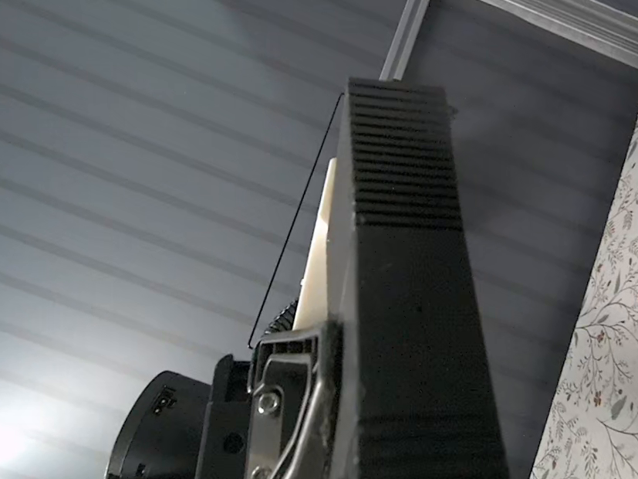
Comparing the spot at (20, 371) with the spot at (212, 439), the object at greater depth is the spot at (20, 371).
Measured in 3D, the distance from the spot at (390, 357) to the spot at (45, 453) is 0.842 meters.
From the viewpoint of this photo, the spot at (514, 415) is 0.739 meters away.
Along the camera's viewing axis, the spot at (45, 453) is 0.810 meters out.
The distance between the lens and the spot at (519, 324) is 0.740 meters.
